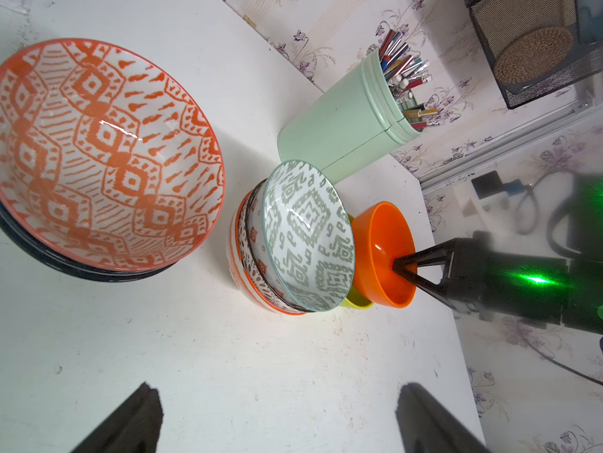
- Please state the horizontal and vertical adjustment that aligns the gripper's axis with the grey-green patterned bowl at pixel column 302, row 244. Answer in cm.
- right 2.0 cm, down 5.1 cm
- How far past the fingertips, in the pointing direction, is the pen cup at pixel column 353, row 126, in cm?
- approx. 27.5 cm
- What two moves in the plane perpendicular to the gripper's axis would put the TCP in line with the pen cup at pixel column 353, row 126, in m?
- right 0.080 m, up 0.043 m
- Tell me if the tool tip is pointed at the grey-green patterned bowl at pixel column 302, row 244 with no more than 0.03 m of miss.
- no
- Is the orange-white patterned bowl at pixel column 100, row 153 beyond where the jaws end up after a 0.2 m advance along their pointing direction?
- no
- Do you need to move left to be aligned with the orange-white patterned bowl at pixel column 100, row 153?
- yes
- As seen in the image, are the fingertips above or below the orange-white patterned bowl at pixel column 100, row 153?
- below
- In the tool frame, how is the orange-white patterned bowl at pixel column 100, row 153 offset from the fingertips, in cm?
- left 11.8 cm, up 4.8 cm, forward 12.6 cm
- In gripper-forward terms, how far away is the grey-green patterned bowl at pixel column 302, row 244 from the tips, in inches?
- approx. 7.5 in
